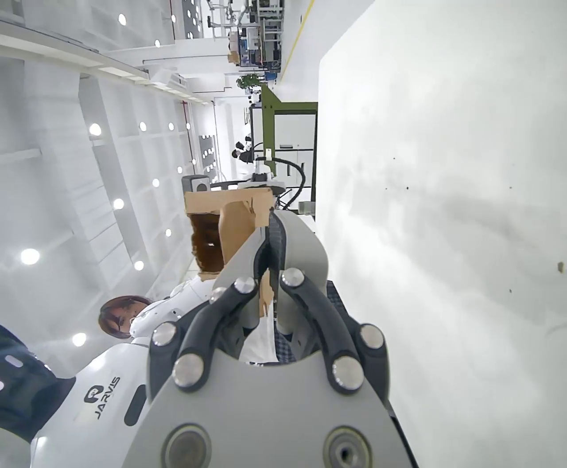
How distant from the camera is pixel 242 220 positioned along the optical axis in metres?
0.186

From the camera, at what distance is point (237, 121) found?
589.6 centimetres

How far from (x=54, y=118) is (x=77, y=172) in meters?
0.873

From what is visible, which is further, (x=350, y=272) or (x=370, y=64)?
(x=350, y=272)

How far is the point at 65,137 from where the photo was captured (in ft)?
10.335

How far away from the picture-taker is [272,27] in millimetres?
3211

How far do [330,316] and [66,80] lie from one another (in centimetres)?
512.7

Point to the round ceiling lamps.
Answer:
[29,256]

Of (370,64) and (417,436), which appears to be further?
(370,64)

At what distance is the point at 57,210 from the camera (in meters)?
3.198

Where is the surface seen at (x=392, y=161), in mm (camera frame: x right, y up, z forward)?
(156, 84, 290)

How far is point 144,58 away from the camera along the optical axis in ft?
12.209

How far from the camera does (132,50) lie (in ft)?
11.736

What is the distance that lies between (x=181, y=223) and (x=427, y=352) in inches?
260.12

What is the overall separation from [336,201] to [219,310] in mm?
489

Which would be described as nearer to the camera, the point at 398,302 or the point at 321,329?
the point at 321,329

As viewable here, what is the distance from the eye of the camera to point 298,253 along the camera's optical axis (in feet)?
0.318

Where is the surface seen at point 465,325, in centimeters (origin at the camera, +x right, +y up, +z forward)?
(17.3, -9.8, 18.5)
